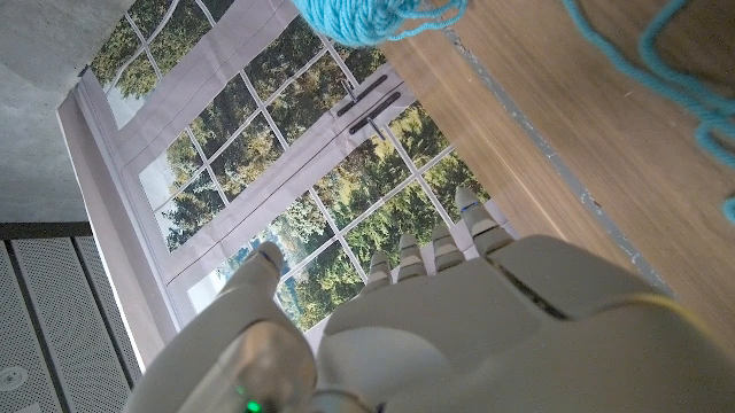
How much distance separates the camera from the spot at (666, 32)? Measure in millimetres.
~101 millimeters
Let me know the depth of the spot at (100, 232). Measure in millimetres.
~717 millimeters
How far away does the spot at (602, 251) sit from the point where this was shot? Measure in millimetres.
~242 millimeters
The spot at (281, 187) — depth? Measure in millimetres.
~578 millimeters
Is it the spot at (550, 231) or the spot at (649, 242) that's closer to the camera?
The spot at (649, 242)
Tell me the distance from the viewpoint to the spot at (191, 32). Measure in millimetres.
~673 millimeters
